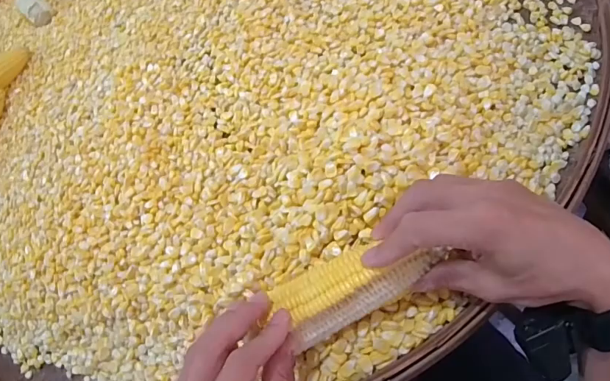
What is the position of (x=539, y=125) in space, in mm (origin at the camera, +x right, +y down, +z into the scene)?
(221, -58, 383)

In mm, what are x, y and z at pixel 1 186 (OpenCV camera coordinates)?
(-433, 0, 544)

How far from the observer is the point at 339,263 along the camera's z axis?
32.4 centimetres

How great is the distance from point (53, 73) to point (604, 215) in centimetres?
83.0

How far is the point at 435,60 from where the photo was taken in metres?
0.442

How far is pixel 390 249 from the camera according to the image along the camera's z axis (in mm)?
293

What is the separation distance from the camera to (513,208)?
25.3 centimetres

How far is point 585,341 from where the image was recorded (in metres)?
0.261

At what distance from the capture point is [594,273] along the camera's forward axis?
0.775ft

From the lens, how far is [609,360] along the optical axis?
0.254 meters

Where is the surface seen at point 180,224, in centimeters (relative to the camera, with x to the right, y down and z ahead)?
(-12.5, 3.5, 44.3)

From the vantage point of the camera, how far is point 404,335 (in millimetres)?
333

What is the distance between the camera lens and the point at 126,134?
0.508m

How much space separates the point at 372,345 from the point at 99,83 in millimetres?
481
